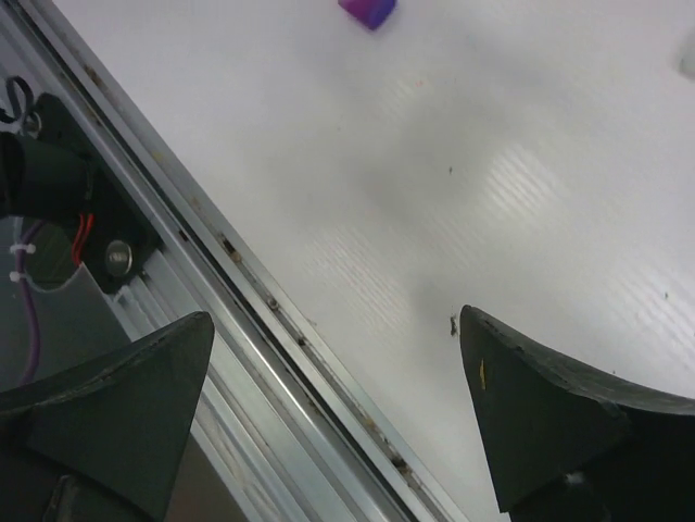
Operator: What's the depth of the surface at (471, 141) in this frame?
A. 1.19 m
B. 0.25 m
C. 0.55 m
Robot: B
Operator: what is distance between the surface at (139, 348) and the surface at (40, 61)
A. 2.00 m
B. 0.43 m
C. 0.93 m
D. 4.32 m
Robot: B
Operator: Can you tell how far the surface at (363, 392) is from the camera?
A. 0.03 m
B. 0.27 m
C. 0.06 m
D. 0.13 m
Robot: B
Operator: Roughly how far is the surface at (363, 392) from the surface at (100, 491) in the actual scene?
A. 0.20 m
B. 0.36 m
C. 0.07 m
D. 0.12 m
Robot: A
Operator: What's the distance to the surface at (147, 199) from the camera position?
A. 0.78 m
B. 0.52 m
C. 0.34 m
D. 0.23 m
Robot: C
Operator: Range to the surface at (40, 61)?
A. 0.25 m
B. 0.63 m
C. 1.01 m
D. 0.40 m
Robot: D
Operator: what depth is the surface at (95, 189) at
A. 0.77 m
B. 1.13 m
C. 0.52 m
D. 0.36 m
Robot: D
